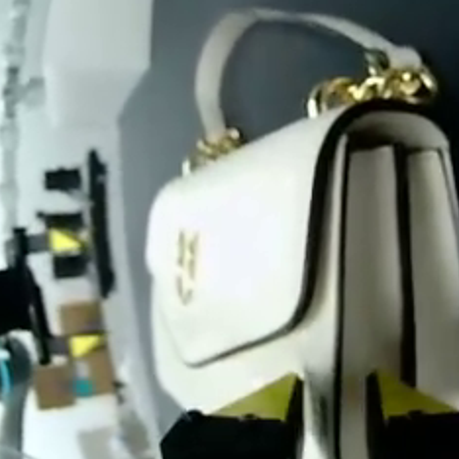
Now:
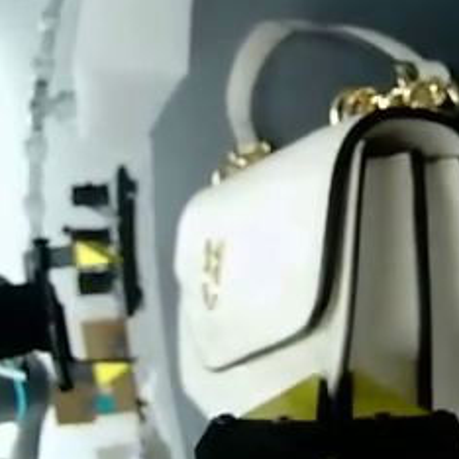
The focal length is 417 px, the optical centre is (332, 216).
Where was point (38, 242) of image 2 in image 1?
[16, 230]
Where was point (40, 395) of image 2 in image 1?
[22, 375]
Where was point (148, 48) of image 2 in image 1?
[113, 40]
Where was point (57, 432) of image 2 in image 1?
[39, 416]
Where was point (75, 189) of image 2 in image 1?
[48, 174]
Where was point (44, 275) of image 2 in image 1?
[23, 260]
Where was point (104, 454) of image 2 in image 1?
[85, 436]
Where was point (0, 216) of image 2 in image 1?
out of view
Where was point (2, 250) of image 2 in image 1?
out of view
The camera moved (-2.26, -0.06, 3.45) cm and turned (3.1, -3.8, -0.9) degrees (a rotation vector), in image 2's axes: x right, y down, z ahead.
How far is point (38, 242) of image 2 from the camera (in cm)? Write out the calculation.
Match in image 1: (16, 230)
Lens distortion: too large to triangulate
Depth ≈ 32.0 cm
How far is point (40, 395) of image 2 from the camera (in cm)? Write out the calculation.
Match in image 1: (22, 375)
Lens distortion: too large to triangulate
Depth ≈ 45.2 cm
